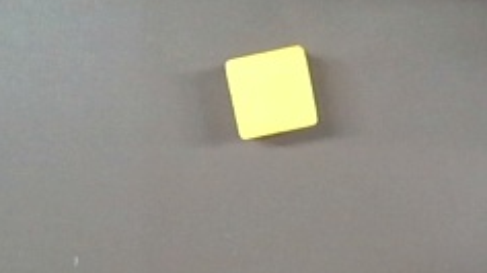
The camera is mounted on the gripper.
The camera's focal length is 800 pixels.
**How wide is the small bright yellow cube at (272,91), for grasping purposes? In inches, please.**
1.9 in

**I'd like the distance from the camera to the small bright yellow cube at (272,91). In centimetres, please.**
48.6 cm

